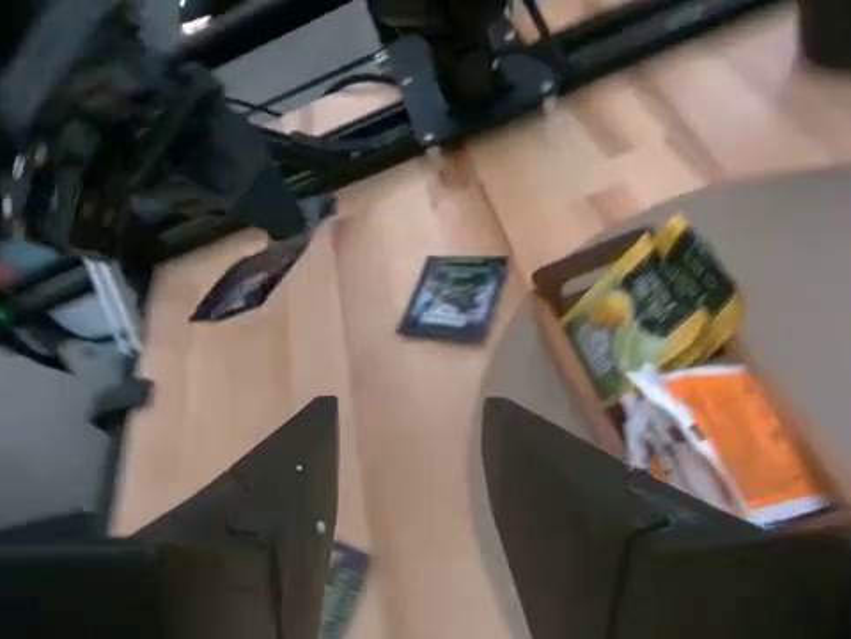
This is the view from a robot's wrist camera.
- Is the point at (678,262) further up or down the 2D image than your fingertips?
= up
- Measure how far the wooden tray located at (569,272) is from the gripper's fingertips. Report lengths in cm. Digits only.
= 24.1
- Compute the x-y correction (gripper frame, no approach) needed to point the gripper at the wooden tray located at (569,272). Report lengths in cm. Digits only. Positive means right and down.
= [10.5, 3.1]
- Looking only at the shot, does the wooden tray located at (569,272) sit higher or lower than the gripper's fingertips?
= higher
